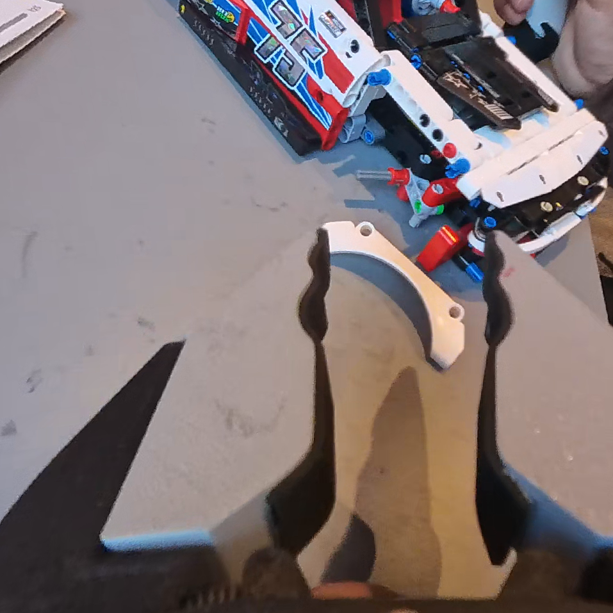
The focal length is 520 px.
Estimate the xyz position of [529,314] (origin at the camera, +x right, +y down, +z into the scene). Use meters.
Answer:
(0.043, 0.002, 0.093)

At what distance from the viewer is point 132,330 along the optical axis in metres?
0.173

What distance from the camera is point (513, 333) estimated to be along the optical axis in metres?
0.089

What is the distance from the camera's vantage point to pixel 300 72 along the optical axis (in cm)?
22.0

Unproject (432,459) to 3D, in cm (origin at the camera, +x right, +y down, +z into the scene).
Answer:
(4.4, 5.2, 17.3)

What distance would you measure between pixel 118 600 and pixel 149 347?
0.371 ft

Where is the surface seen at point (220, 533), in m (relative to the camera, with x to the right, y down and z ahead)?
(-0.009, 0.028, 0.068)

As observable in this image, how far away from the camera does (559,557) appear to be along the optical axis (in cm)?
6.2

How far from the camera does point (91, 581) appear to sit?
0.066 meters

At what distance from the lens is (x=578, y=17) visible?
26.2cm

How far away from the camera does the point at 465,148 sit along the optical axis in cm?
19.0

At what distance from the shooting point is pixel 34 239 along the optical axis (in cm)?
18.1

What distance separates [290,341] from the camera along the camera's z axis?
96mm
